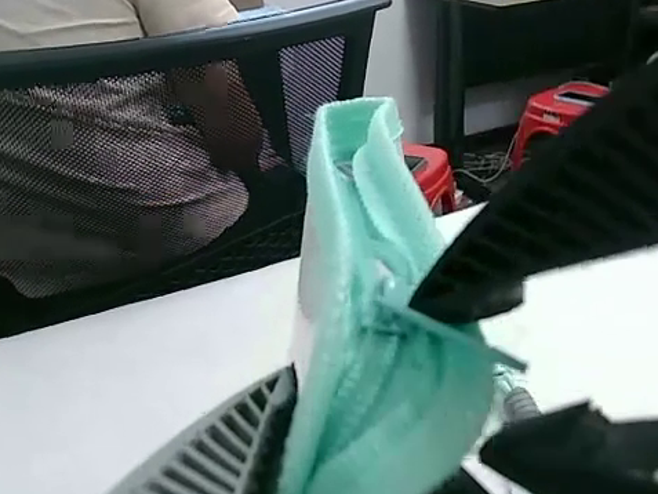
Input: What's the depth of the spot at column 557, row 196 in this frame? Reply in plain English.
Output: Along the camera's viewing axis, the spot at column 557, row 196 is 0.079 m out.
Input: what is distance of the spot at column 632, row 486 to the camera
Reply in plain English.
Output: Looking through the camera, the spot at column 632, row 486 is about 0.086 m away.
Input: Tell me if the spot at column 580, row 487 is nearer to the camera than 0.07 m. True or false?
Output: false
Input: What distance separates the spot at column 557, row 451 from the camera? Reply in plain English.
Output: The spot at column 557, row 451 has a depth from the camera of 0.095 m.
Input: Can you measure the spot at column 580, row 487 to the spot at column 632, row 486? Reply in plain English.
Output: The actual distance between the spot at column 580, row 487 and the spot at column 632, row 486 is close to 0.009 m.
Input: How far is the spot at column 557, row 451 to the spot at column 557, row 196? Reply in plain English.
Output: The distance separating the spot at column 557, row 451 and the spot at column 557, row 196 is roughly 0.041 m.
